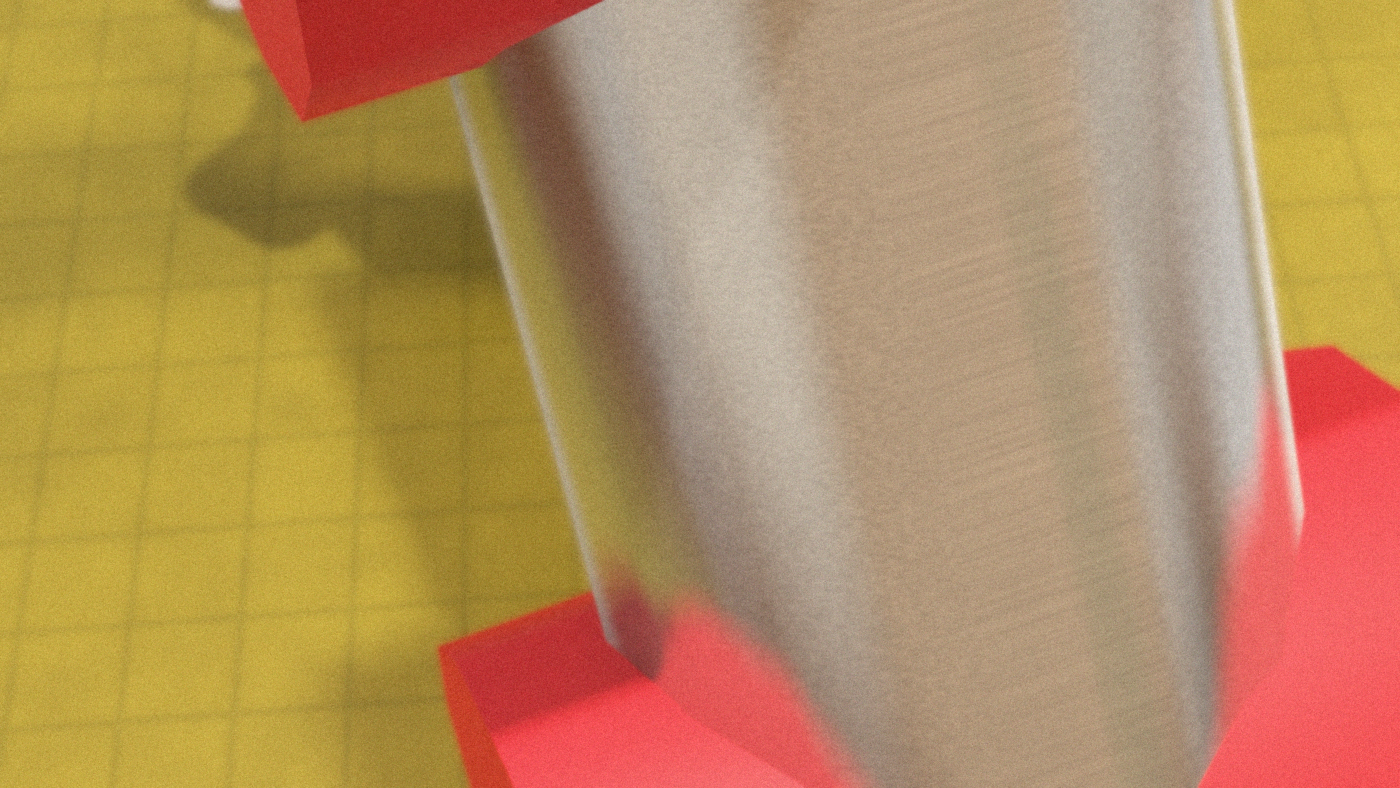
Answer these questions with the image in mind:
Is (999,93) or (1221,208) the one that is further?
(1221,208)

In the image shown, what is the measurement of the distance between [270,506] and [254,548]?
1.2 centimetres

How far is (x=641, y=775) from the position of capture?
0.26 m

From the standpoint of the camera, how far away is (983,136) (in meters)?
0.22

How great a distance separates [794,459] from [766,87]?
1.51 inches

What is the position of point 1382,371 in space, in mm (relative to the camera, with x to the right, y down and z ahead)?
(160, -5, 567)

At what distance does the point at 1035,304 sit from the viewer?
9.10 inches

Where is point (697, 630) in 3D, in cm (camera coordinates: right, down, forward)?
(0.0, 2.5, 25.5)

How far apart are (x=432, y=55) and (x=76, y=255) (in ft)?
1.35

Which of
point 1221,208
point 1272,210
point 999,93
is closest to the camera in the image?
point 999,93

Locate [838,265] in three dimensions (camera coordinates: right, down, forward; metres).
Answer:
(0.013, -0.012, 0.227)

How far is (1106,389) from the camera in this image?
0.24 meters

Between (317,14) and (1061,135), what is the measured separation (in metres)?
0.07

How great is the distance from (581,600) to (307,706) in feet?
0.79

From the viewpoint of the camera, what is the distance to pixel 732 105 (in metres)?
0.22

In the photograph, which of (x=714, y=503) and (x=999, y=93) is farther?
(x=714, y=503)

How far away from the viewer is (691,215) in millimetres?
228

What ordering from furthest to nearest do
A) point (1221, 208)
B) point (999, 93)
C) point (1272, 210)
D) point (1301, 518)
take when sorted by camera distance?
point (1272, 210)
point (1301, 518)
point (1221, 208)
point (999, 93)

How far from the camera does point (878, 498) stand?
23.8 cm

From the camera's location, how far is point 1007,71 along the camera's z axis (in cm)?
22.2

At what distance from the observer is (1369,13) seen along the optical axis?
25.28 inches

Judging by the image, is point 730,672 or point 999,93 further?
point 730,672

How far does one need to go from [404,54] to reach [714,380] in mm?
46
